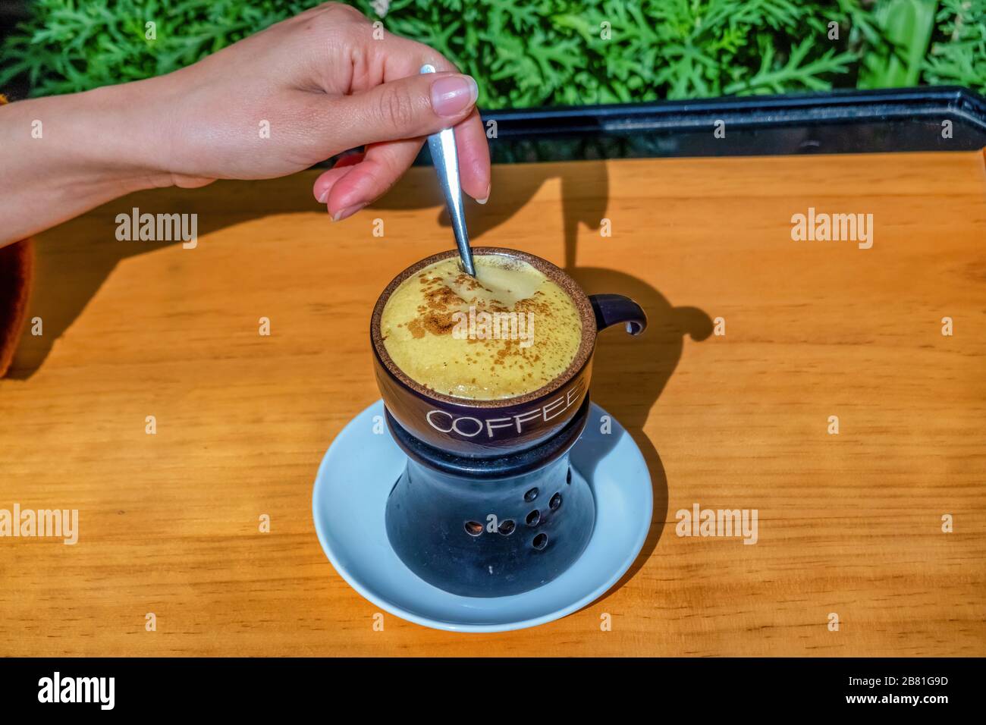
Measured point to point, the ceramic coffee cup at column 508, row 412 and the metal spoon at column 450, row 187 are 4.8 inches apart.
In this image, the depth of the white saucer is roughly 21.1 inches.
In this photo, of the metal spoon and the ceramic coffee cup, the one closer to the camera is the ceramic coffee cup.
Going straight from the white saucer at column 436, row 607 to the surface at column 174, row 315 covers 8.4 inches.
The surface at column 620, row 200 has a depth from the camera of 27.3 inches.
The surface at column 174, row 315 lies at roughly 25.7 inches from the camera.
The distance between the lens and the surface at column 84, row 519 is 22.8 inches.
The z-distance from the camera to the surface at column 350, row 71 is 24.8 inches.
